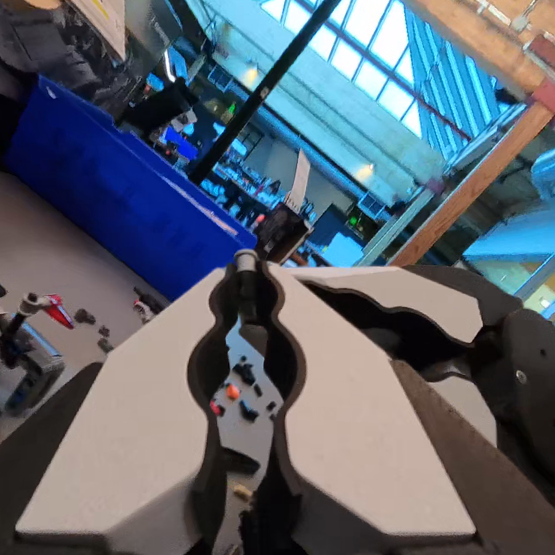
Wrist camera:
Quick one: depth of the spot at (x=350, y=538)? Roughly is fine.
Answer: From the viewpoint of this photo, the spot at (x=350, y=538) is 6cm away.
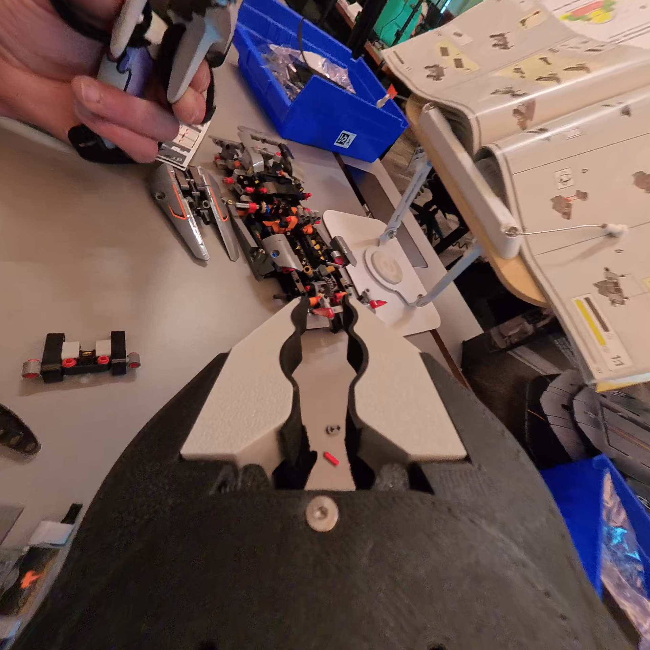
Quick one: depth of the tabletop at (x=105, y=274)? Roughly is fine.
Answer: From the viewpoint of this photo, the tabletop at (x=105, y=274) is 21cm away.
